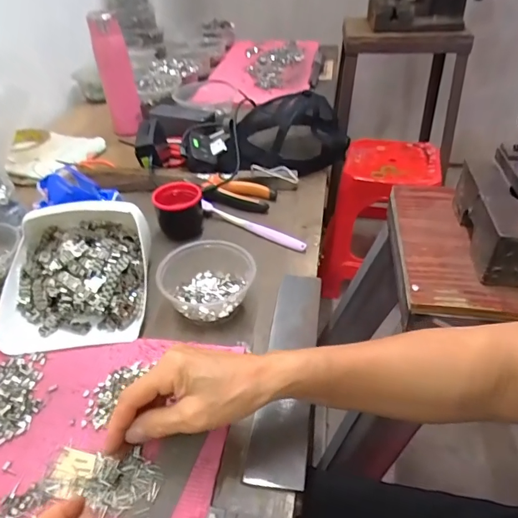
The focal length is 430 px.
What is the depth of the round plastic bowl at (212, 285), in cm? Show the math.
Endpoints: (155, 274), (256, 274)
Physical size ≈ 11.6 cm
Size in the image = 256 - 155 = 101 px
Depth = focal length · physical size / size in the image = 430 · 11.6 / 101 = 49.4 cm
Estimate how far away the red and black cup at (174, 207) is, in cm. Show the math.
Endpoints: (177, 181), (177, 241)
Physical size ≈ 8.5 cm
Size in the image = 241 - 181 = 60 px
Depth = focal length · physical size / size in the image = 430 · 8.5 / 60 = 60.9 cm
